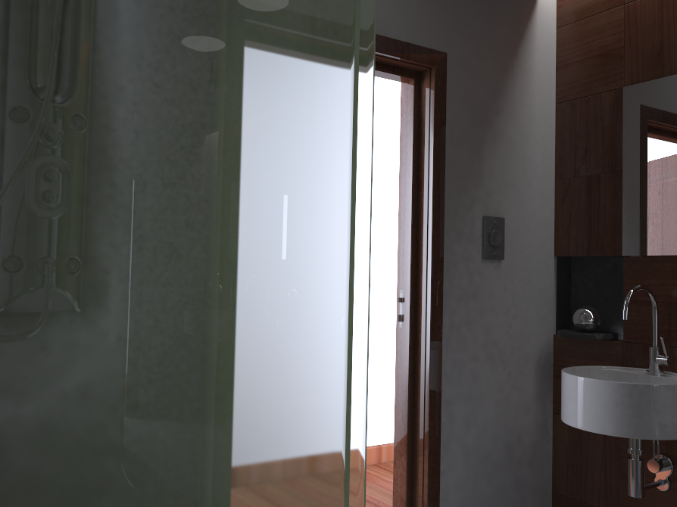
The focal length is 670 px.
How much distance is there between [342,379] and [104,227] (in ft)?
1.74

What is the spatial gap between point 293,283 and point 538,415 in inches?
71.5

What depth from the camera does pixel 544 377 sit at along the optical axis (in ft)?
8.96

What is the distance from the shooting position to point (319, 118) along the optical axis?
1271mm

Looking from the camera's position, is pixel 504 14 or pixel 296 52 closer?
pixel 296 52

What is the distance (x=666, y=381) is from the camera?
2.27 metres

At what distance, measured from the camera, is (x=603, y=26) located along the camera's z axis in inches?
103

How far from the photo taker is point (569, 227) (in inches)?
107

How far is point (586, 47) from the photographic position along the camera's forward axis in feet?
8.77

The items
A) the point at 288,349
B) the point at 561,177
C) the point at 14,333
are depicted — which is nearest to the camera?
the point at 14,333

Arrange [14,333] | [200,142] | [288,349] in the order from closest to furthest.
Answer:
[14,333] → [200,142] → [288,349]

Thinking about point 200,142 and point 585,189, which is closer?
point 200,142

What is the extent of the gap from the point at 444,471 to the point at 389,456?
1891mm

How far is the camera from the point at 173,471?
3.62 ft

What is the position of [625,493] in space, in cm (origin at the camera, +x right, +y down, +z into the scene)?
(104, 87, 247)

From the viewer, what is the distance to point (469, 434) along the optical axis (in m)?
2.50

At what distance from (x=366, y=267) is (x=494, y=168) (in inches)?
56.0

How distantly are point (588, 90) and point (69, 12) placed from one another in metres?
2.18

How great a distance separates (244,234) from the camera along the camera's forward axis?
1181 mm

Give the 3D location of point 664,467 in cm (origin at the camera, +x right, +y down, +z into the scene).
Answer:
(112, 73, 232)

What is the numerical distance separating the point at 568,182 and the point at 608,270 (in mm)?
385

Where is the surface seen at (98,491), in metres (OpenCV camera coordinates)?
(-0.37, 0.37, 1.04)

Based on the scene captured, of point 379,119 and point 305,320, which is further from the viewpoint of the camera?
point 379,119
